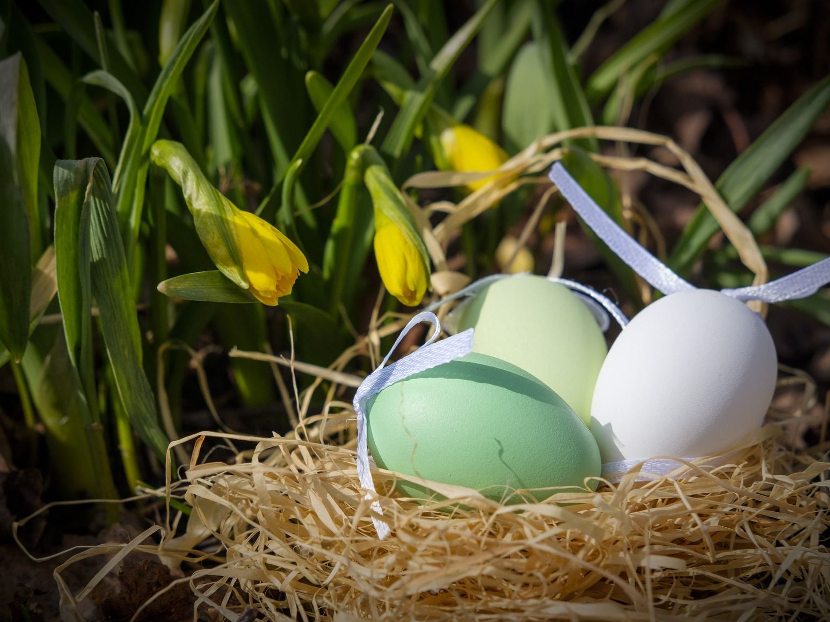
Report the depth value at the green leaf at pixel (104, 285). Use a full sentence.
The range from the camera to the green leaf at pixel (104, 285) is 23.1 centimetres.
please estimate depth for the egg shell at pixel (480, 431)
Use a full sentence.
The camera depth at the egg shell at pixel (480, 431) is 21.6 centimetres.
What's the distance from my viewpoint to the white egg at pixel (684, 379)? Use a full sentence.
The white egg at pixel (684, 379) is at a depth of 23.1 centimetres.
